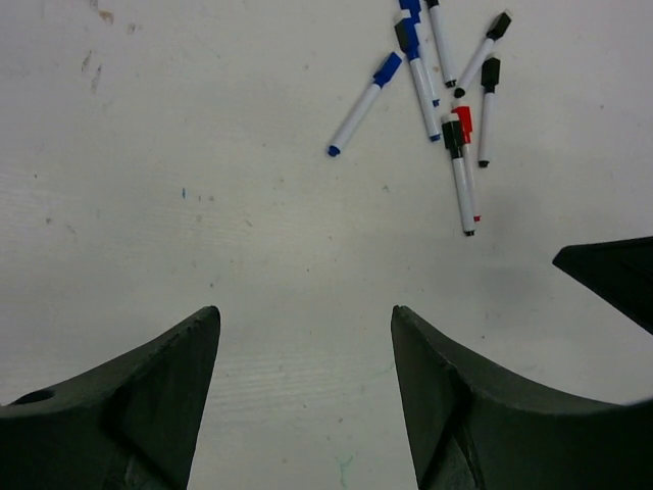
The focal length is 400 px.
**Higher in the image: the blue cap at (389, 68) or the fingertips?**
the blue cap at (389, 68)

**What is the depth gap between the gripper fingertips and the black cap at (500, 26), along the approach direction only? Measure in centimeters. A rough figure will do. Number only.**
33

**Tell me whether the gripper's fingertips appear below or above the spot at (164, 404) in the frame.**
above

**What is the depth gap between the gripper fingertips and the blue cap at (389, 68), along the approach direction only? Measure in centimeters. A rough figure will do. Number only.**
24

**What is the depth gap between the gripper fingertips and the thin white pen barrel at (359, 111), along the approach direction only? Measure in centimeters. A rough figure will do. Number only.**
21

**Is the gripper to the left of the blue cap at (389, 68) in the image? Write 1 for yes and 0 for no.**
1

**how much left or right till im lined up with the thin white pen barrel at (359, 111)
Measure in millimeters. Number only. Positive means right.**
+31

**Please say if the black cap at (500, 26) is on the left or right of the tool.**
right

